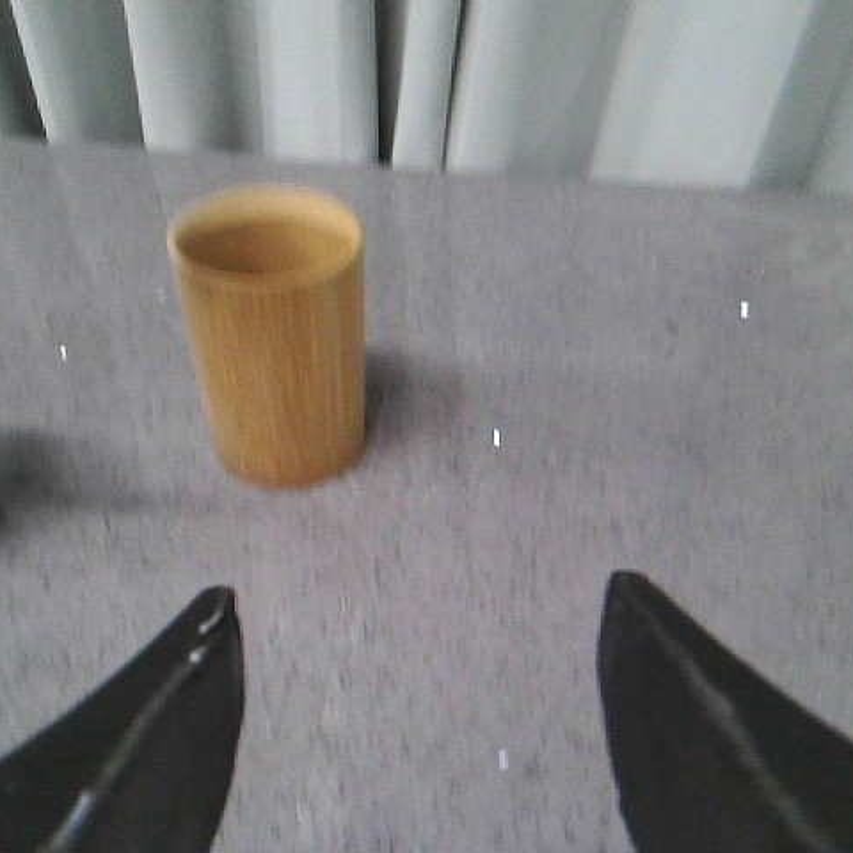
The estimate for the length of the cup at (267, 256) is 14.2 centimetres.
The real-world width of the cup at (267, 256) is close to 7.6 centimetres.
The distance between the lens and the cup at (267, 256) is 41.2 centimetres.
